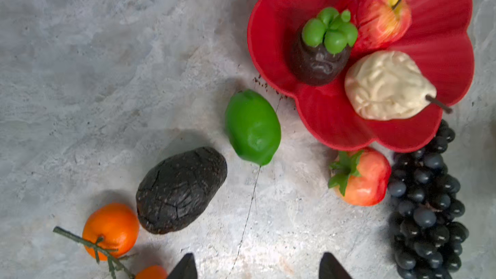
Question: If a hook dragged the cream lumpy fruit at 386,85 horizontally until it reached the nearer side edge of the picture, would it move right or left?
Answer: right

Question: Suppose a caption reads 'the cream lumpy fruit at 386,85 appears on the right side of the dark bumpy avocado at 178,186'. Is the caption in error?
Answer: no

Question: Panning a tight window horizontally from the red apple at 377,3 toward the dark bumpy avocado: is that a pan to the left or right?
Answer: left

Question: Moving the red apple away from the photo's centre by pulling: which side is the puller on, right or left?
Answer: right

